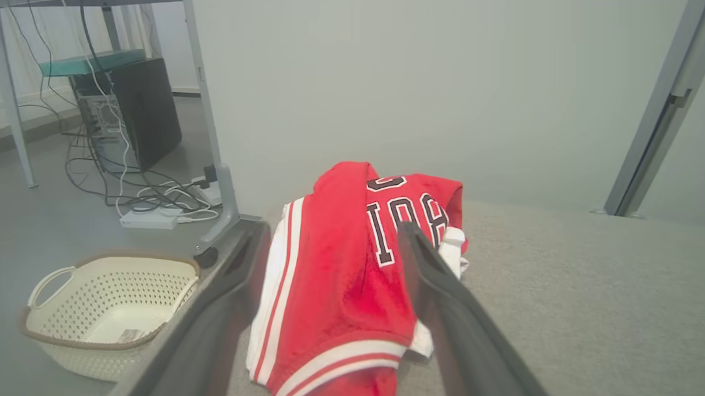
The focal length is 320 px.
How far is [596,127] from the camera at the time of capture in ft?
2.085

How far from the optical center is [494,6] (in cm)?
57.5

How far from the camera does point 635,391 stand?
223 millimetres

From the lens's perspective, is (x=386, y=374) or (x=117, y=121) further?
(x=117, y=121)

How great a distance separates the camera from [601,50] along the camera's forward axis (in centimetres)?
57.2

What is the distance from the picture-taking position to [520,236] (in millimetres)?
380

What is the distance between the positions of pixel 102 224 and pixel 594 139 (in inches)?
52.85

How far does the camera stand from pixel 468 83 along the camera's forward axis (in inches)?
25.58

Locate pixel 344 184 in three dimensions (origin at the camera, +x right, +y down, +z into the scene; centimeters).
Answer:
(-0.9, -1.3, 30.1)

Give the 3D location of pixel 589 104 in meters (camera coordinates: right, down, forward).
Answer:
(0.451, -0.178, 0.619)

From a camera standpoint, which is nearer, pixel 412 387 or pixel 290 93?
pixel 412 387

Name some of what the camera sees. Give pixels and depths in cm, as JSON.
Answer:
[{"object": "garment", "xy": [344, 285], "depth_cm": 21.9}]

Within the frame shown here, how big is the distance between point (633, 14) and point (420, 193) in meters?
0.571

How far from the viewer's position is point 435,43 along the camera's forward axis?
626mm

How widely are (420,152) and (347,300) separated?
0.578m

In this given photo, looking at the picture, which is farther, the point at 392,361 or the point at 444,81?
the point at 444,81

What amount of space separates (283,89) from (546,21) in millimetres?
544

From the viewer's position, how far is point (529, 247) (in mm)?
361
